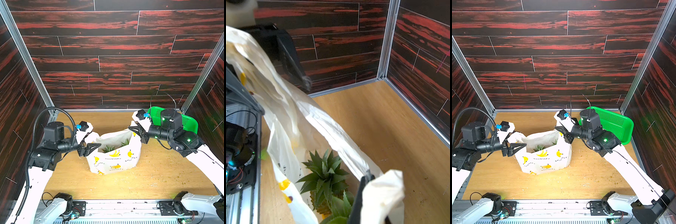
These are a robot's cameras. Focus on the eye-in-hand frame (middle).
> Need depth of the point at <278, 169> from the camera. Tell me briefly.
20.3 cm from the camera.
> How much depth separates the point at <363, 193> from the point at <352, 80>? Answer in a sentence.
Depth difference is 76.0 cm.
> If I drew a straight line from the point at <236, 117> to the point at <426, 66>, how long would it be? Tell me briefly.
About 89.3 cm apart.
